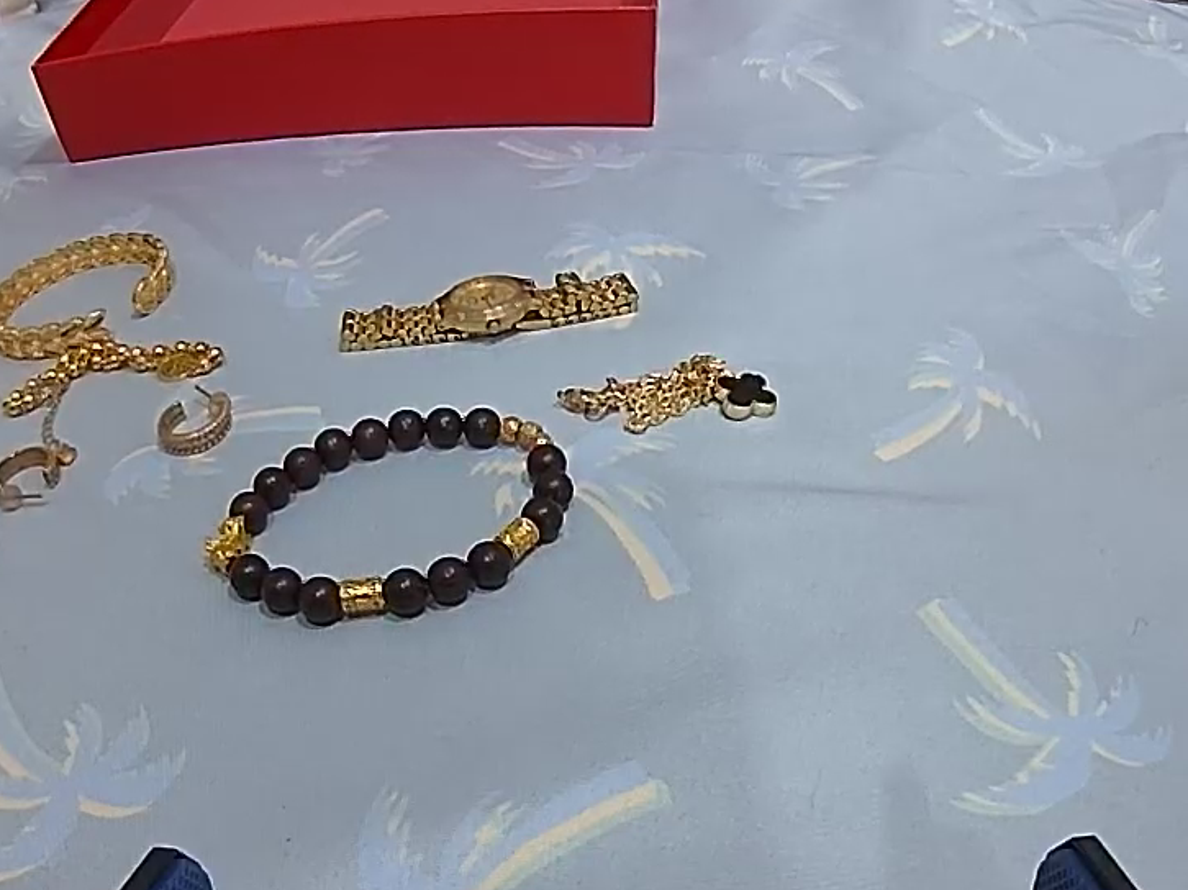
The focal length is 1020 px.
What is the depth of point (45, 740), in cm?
15.7
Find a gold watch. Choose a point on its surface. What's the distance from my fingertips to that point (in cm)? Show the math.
Where the fingertips would meet: pixel (634, 858), depth ≈ 12.9 cm
Gold watch: pixel (487, 307), depth ≈ 24.1 cm
Ahead = object depth - fingertip depth = 24.1 - 12.9 = 11.2 cm
Right of the fingertips ≈ -3.5 cm
Down from the fingertips ≈ -10.3 cm
Straight-line distance = sqrt(ahead^2 + right^2 + down^2) = sqrt(11.2^2 + (-3.5)^2 + (-10.3)^2) = 15.6 cm
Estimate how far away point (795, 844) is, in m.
0.149
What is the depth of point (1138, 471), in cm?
21.4
